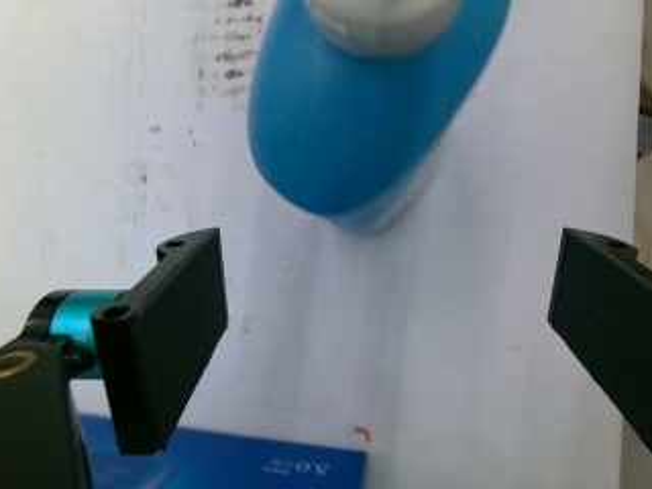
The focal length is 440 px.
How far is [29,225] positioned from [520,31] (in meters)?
0.326

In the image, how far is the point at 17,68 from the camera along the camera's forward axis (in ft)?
0.972

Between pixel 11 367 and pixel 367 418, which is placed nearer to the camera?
pixel 11 367

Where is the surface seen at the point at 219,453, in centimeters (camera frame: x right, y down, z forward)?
(-5.8, 11.5, 24.5)

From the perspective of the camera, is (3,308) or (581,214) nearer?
(581,214)

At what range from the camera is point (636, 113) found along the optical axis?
0.241 m

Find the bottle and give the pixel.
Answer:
(367,123)

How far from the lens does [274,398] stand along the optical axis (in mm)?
268

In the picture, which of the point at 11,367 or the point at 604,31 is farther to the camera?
the point at 604,31

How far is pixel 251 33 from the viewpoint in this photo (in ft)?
0.899

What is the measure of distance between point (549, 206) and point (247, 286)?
184mm

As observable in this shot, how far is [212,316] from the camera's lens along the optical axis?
0.332ft

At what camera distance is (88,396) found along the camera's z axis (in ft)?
0.926

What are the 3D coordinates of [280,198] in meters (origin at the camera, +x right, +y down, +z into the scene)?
(-0.027, -0.028, 0.270)

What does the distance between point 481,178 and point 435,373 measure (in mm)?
117

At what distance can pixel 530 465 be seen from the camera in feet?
0.807

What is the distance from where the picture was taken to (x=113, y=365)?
0.233ft

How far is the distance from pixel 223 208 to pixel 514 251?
17.5 cm
